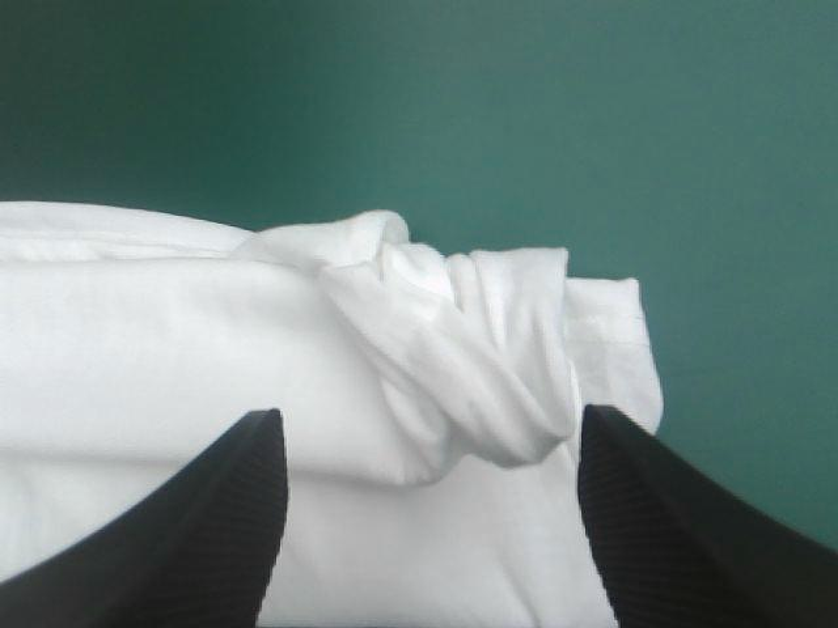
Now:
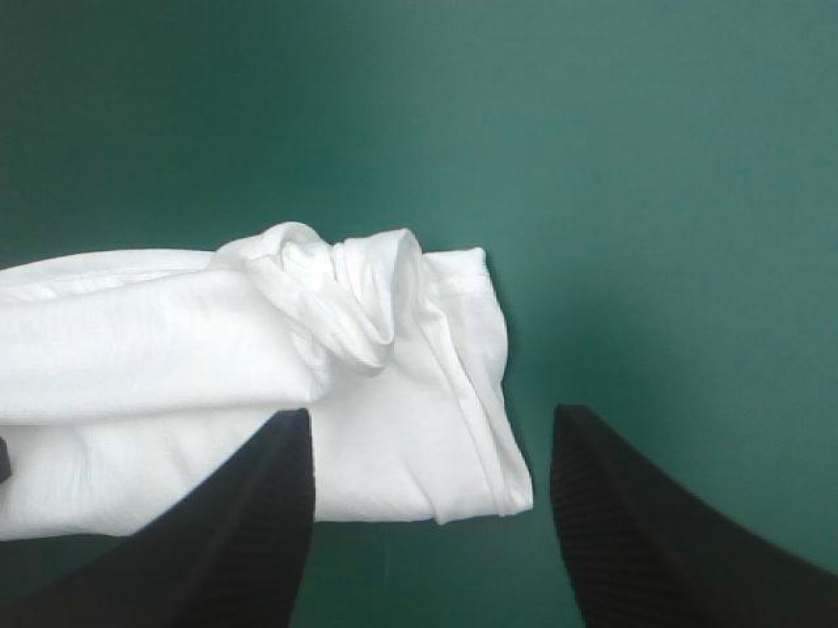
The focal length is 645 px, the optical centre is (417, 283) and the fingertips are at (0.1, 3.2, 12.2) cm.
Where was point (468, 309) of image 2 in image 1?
[615, 364]
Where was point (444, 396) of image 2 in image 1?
[563, 477]
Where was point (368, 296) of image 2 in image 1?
[521, 348]
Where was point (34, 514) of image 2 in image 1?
out of view
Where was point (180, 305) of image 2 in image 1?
[194, 305]
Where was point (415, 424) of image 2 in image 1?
[521, 512]
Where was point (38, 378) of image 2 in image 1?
out of view
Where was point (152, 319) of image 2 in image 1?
[148, 320]
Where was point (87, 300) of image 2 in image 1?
[43, 273]
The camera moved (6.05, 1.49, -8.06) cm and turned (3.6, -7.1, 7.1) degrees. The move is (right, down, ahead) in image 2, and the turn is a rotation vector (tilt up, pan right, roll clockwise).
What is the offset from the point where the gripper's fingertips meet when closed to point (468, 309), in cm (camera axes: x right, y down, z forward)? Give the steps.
In image 1: (615, 364)
Lens distortion: small
Without the rotation = (615, 364) rotated by (-3.6, 7.1, -7.1) degrees = (720, 379)
Disparity in x = 720 - 468 = 252 px
Pixels from centre = 720 - 417 = 303 px
Depth = (focal length * move right - pixels from centre * move ahead) / disparity = (645 * 6.05 - 303 * (-8.06)) / 252 = (3902.25 - (-2442.18)) / 252 = 6344.43 / 252 = 25.2 cm
Right of the camera = (x - centre x) * depth / focal length = (468 - 417) * 25.2 / 645 = 2.0 cm
Down from the camera = (y - centre y) * depth / focal length = (309 - 283) * 25.2 / 645 = 1.0 cm
Offset = (right, down, depth) - fingertips = (2.0, 1.0, 25.2) - (0.1, 3.2, 12.2) = (1.9, -2.2, 13.0) cm
If I closed now, would that point be between the fingertips? no
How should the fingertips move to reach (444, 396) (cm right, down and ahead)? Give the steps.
In image 1: (563, 477)
Lens distortion: small
Without the rotation = (563, 477) rotated by (-3.6, 7.1, -7.1) degrees = (681, 505)
Disparity in x = 681 - 444 = 237 px
Pixels from centre = 681 - 417 = 264 px
Depth = (focal length * move right - pixels from centre * move ahead) / disparity = (645 * 6.05 - 264 * (-8.06)) / 237 = (3902.25 - (-2127.84)) / 237 = 6030.09 / 237 = 25.4 cm
Right of the camera = (x - centre x) * depth / focal length = (444 - 417) * 25.4 / 645 = 1.1 cm
Down from the camera = (y - centre y) * depth / focal length = (396 - 283) * 25.4 / 645 = 4.4 cm
Offset = (right, down, depth) - fingertips = (1.1, 4.4, 25.4) - (0.1, 3.2, 12.2) = (1.0, 1.2, 13.2) cm
If I closed now, would that point be between the fingertips? no
